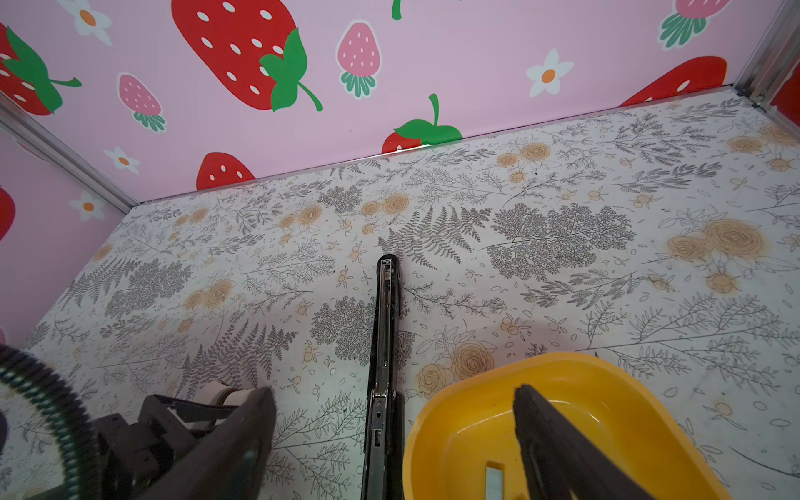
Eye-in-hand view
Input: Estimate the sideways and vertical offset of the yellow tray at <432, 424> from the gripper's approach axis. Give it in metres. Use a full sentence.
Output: Aligning the claw with the yellow tray at <432, 424> in the tool frame takes 0.03 metres to the right and 0.11 metres down.
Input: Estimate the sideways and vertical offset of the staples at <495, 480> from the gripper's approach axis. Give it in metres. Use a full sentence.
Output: To line the gripper up with the staples at <495, 480> in its own frame, it should move 0.08 metres to the right and 0.15 metres down.
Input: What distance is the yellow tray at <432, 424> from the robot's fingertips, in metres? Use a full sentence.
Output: Distance from the claw tips to the yellow tray at <432, 424> is estimated at 0.13 metres.
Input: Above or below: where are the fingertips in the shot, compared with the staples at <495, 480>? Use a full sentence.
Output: The fingertips appear above the staples at <495, 480> in the shot.
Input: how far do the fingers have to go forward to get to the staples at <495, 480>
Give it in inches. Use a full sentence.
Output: Only counting the approach direction, the staples at <495, 480> is forward of the fingertip plane by 2 inches.
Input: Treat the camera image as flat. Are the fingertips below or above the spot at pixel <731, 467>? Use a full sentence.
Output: The fingertips appear above the spot at pixel <731, 467> in the camera image.
